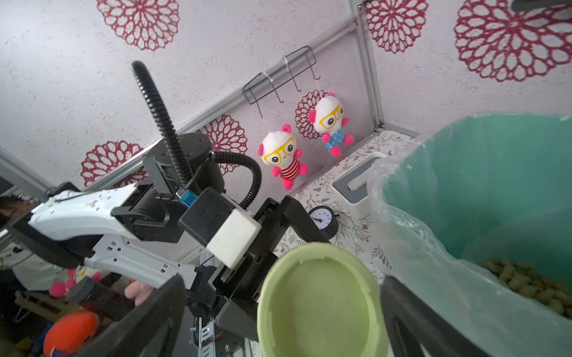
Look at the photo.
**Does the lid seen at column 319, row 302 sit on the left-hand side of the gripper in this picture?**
No

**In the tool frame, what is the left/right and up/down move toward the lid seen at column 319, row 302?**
The gripper should go 2.1 centimeters to the right and 2.9 centimeters down.

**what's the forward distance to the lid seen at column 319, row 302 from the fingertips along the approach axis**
Around 1.2 centimeters to go.

